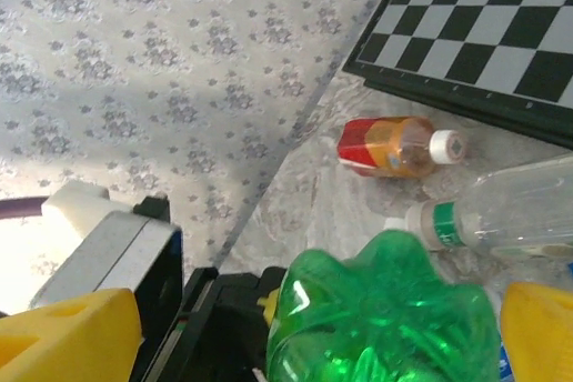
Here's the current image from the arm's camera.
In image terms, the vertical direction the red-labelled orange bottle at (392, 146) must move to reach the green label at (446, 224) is down.
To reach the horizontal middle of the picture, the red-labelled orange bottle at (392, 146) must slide left.
